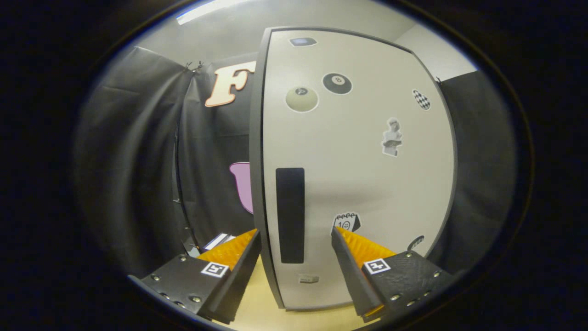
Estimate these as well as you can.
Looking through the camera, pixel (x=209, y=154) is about 26.1 inches away.
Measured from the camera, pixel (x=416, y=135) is 7.6 inches away.
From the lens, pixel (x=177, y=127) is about 24.6 inches away.
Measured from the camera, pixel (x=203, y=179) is 26.3 inches away.
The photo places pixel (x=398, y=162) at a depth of 7.8 inches.
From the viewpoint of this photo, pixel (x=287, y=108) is 7.5 inches away.
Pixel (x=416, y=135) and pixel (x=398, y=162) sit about 2.9 inches from each other.
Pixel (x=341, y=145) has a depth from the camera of 7.7 inches.
